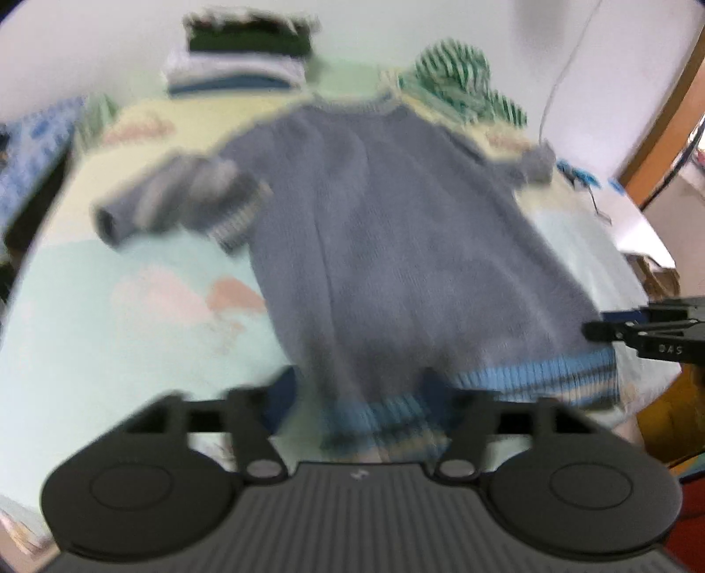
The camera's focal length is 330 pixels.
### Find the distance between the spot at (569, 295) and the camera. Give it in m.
approx. 0.271 m

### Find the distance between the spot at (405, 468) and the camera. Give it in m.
approx. 0.060 m

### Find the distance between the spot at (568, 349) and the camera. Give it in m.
approx. 0.234 m

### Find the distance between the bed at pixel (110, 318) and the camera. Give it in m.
approx. 0.193 m

